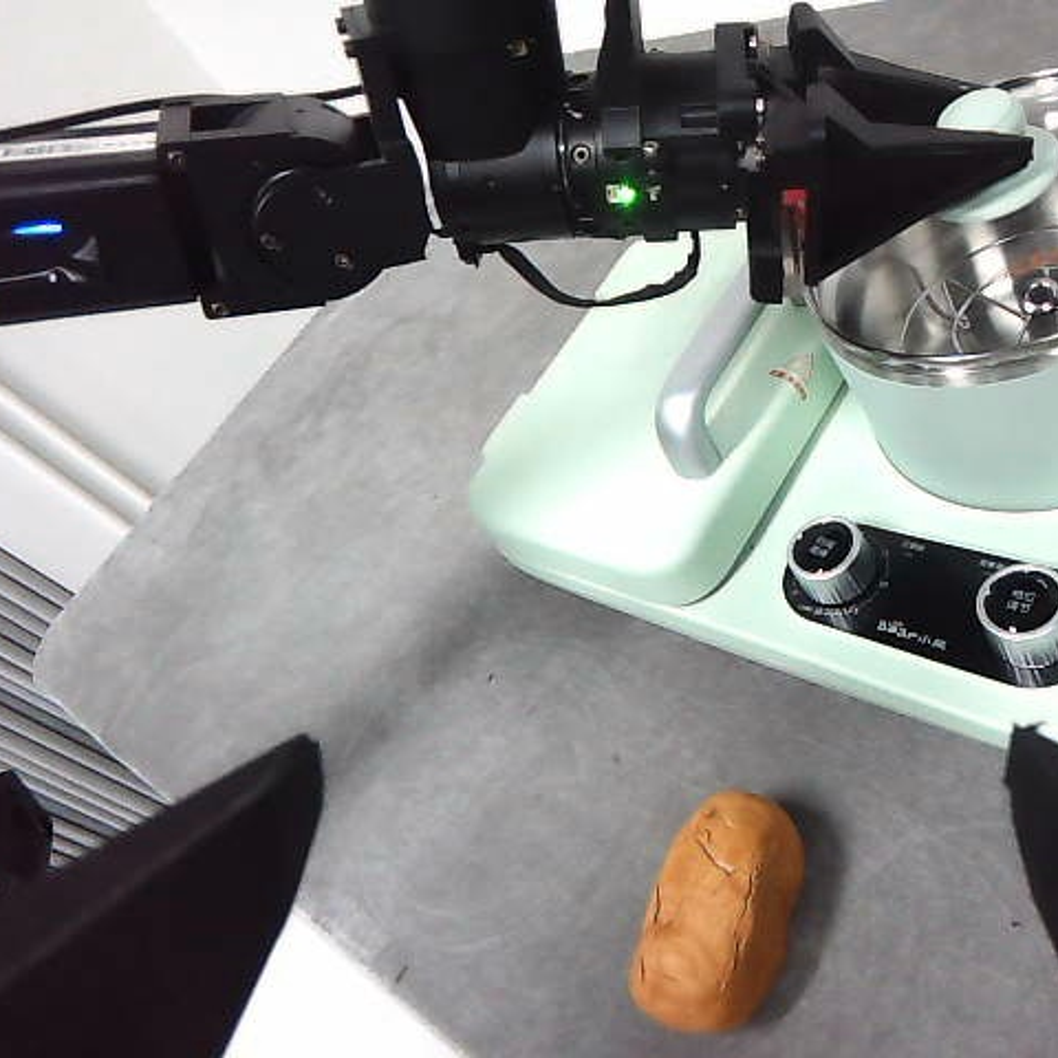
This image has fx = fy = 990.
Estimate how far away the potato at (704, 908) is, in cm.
38.9
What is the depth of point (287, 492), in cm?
78.3
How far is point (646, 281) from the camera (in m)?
0.56
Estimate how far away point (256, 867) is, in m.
0.11
